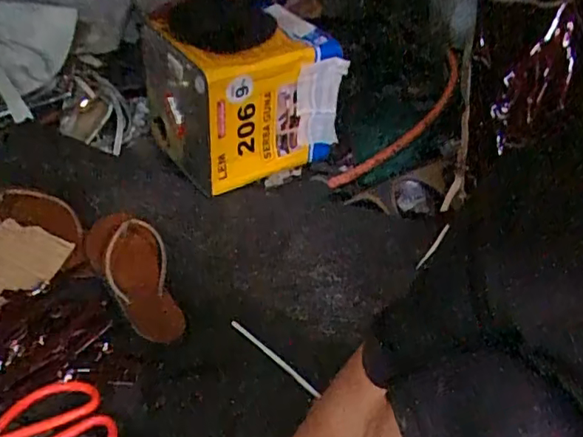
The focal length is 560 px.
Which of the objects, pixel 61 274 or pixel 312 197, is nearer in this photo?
pixel 61 274

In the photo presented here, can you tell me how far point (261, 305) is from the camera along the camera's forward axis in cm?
84.4

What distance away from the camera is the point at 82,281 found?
0.754m

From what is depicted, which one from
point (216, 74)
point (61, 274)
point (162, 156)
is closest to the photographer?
point (61, 274)

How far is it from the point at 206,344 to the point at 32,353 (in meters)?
0.201

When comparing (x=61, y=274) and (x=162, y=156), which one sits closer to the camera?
(x=61, y=274)

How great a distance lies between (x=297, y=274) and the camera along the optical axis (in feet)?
2.788

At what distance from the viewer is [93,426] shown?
56.9cm

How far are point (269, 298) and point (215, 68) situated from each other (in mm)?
356

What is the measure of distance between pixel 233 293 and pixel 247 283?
28mm

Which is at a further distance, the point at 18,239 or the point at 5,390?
the point at 18,239

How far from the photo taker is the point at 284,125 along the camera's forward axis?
1.046 m

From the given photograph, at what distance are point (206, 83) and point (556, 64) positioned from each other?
1.647 ft

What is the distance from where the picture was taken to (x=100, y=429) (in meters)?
0.568

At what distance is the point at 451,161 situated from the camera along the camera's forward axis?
110.7cm

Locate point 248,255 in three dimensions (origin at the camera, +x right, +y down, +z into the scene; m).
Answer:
(-0.062, 0.054, 0.813)

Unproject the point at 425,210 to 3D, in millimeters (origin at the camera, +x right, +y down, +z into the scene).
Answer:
(250, -15, 1027)

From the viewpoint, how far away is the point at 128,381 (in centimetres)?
66.9

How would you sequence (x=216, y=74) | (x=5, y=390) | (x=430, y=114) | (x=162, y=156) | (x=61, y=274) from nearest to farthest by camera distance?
(x=5, y=390), (x=61, y=274), (x=216, y=74), (x=162, y=156), (x=430, y=114)

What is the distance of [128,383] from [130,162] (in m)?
0.437

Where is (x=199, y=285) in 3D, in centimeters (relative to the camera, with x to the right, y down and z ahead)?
(-13.2, 9.6, 80.9)

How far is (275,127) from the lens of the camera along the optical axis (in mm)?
1044

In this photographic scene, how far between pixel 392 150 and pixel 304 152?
0.179 metres
